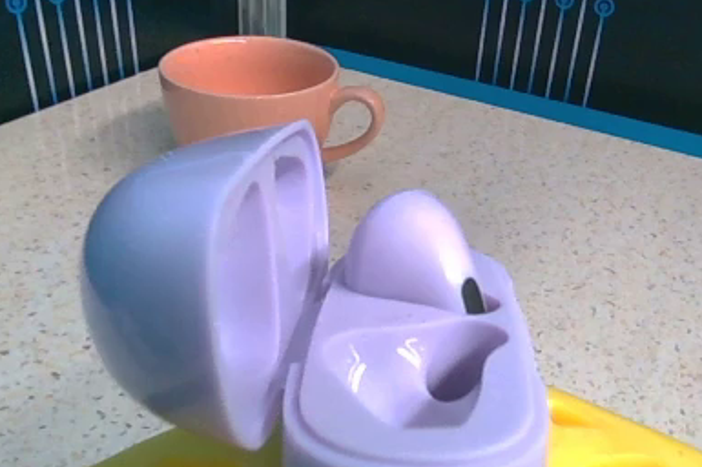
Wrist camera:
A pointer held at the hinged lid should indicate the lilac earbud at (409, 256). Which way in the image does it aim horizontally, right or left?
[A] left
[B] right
B
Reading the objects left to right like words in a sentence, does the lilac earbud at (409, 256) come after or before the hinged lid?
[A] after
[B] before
A
